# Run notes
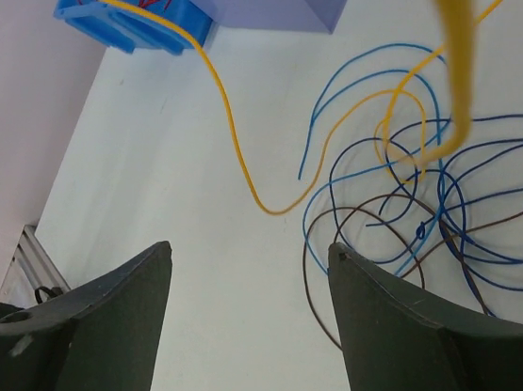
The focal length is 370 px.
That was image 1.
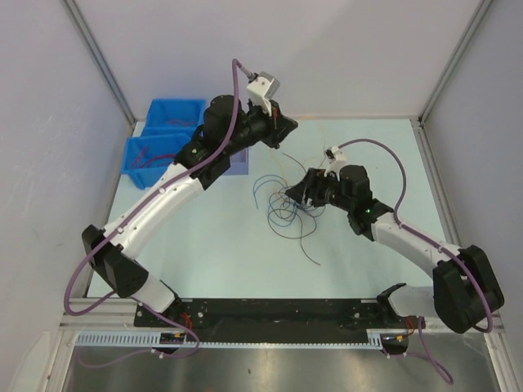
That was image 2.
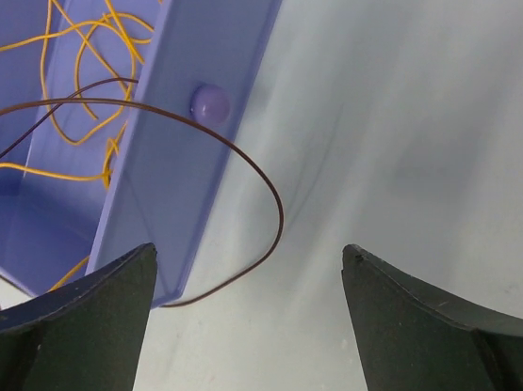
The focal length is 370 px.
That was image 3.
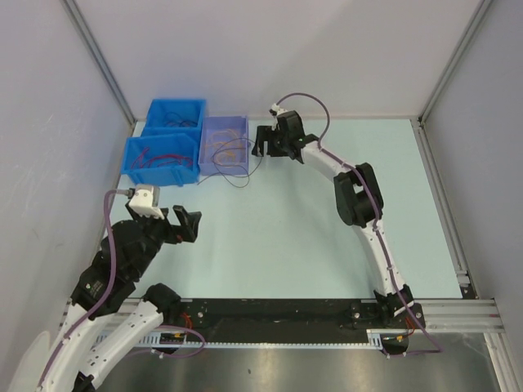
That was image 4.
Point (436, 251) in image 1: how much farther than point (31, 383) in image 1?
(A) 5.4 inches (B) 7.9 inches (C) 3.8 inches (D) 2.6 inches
(B) 7.9 inches
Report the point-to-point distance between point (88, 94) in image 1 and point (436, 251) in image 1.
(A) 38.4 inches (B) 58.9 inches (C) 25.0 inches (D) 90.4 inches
(C) 25.0 inches
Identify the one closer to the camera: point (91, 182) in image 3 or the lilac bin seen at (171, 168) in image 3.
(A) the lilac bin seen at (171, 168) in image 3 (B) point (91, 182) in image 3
(A) the lilac bin seen at (171, 168) in image 3
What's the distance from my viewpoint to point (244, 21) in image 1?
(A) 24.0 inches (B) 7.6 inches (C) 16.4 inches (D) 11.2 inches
(C) 16.4 inches
